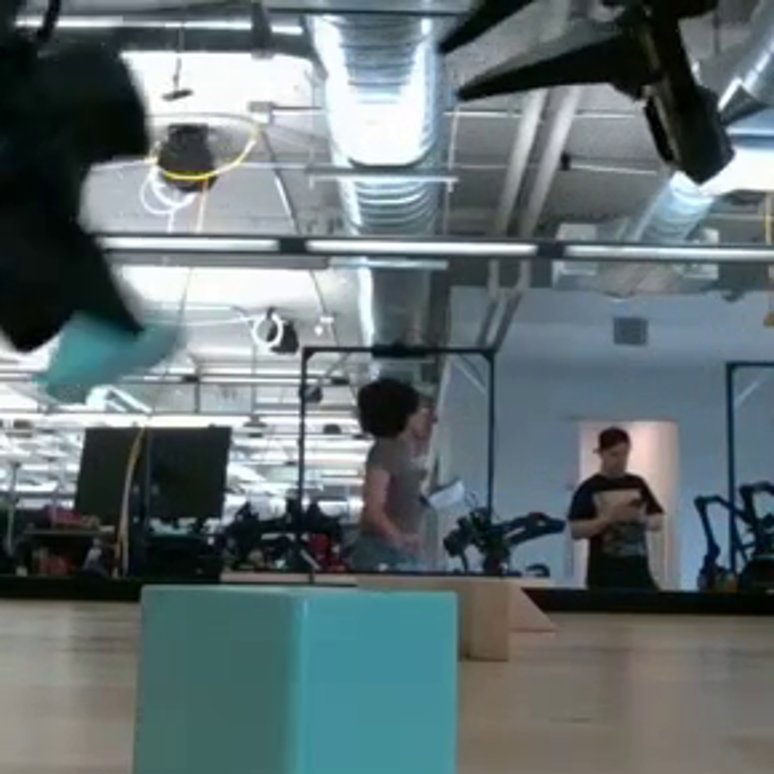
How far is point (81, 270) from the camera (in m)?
0.340
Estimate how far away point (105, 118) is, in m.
0.380
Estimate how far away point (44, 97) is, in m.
0.357
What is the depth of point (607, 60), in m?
0.355
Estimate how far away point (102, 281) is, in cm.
34.2
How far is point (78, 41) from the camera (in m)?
0.367
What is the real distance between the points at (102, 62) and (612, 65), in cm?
21.2
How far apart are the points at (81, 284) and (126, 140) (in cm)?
9.8
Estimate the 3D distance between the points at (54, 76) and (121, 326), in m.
0.113
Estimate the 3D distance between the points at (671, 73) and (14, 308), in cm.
30.1
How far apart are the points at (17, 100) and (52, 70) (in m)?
0.023
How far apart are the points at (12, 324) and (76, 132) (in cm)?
8.9
